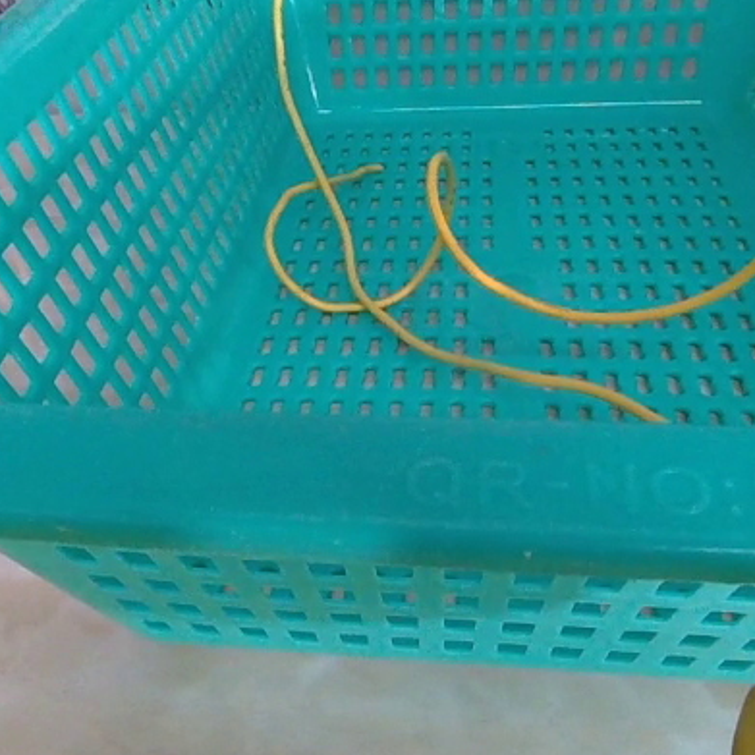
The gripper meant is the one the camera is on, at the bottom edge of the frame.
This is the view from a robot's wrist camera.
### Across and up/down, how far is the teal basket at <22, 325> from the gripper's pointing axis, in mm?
Go 73 mm left and 23 mm up.

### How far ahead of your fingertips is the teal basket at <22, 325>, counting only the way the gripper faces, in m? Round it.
It's 0.09 m.

